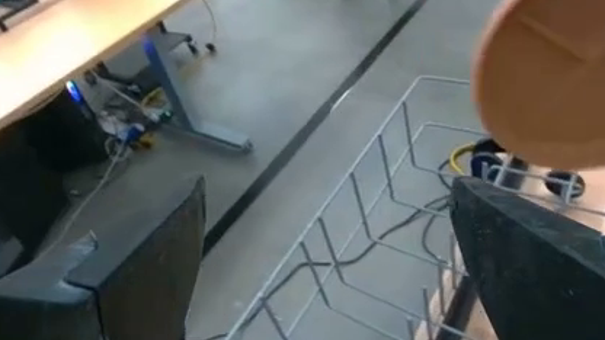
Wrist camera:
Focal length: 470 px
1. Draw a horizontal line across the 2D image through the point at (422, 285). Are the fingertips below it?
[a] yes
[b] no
b
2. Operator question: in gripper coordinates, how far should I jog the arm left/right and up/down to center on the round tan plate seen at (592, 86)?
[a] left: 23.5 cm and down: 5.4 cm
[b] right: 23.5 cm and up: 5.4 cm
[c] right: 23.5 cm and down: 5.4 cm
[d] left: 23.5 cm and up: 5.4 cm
c
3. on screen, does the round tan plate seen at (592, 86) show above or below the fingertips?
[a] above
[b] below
a
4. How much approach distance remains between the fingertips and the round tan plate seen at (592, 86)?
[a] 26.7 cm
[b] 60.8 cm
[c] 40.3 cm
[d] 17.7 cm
a
